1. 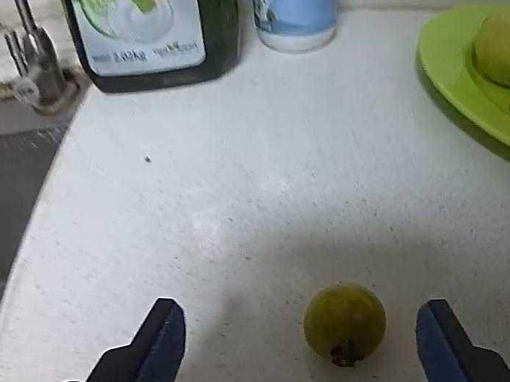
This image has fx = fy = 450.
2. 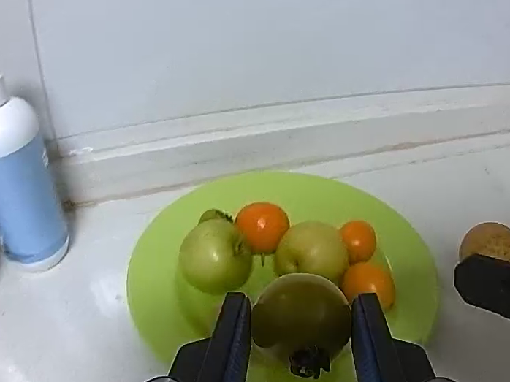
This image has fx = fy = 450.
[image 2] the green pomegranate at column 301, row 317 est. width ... 2.6 centimeters
